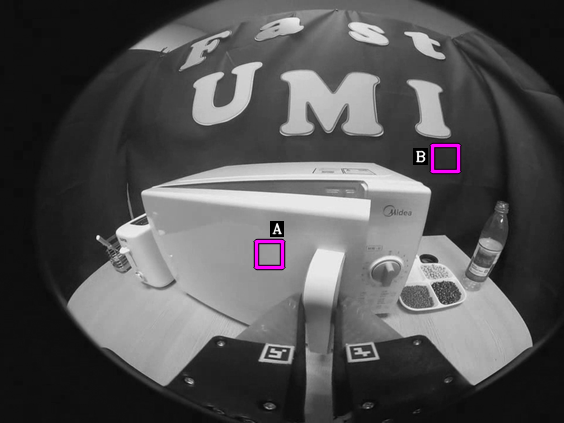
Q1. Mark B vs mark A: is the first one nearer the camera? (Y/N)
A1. N

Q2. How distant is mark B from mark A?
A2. 68.6 centimetres

